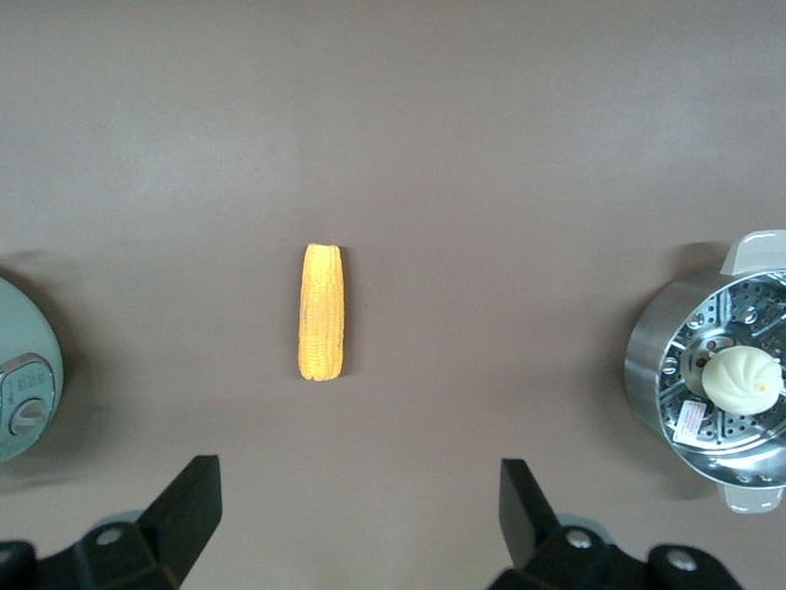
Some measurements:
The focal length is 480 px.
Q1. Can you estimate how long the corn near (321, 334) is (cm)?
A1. Roughly 15.1 centimetres.

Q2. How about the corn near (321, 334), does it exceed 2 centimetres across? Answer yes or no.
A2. Yes.

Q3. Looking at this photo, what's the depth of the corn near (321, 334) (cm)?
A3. Roughly 52.1 centimetres.

